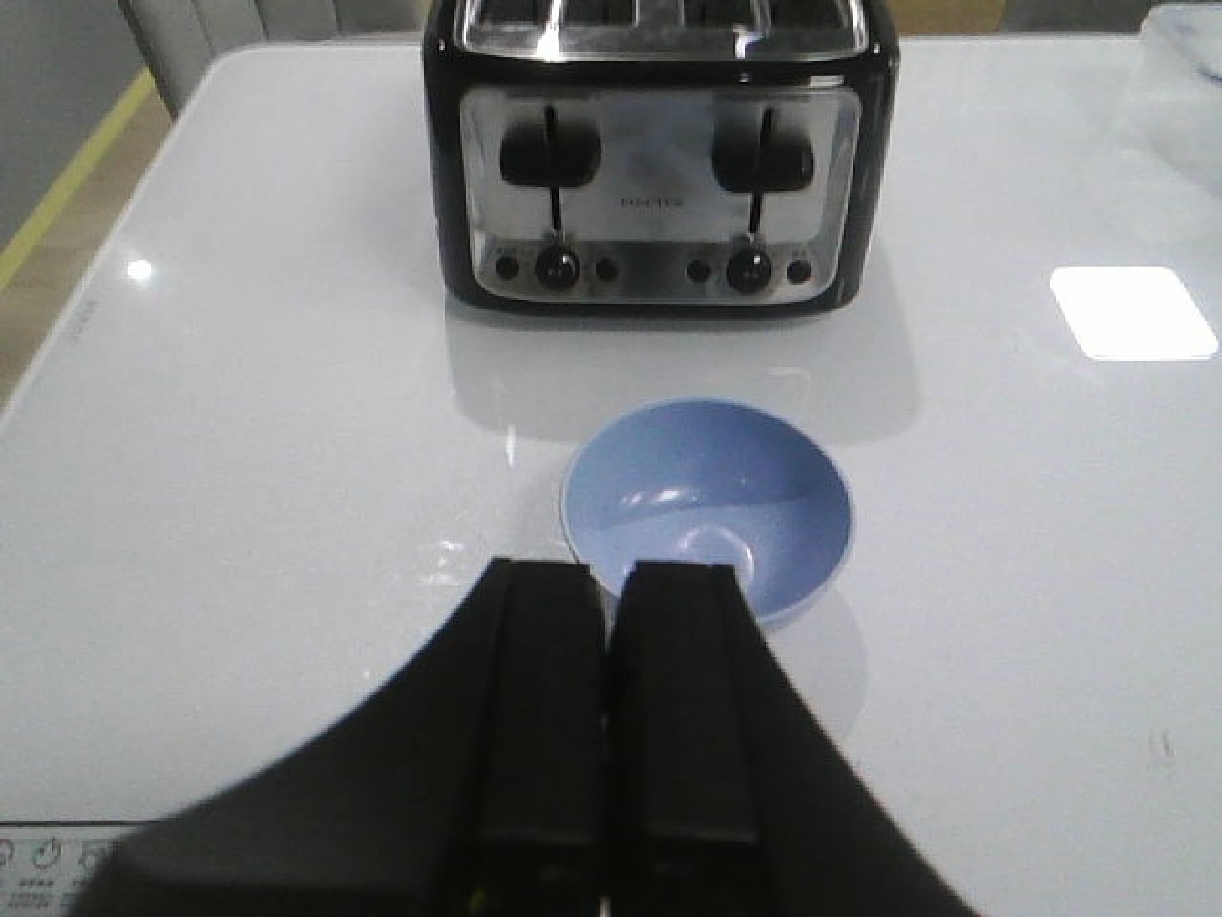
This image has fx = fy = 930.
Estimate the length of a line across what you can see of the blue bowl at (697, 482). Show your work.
Real size ≈ 13.3 cm
Opposite edges: (563, 483), (850, 525)
Size in the image = √((850 − 563)² + (525 − 483)²) = 290 px
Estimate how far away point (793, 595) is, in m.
0.43
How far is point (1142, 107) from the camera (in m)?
0.77
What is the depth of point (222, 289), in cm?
63.0
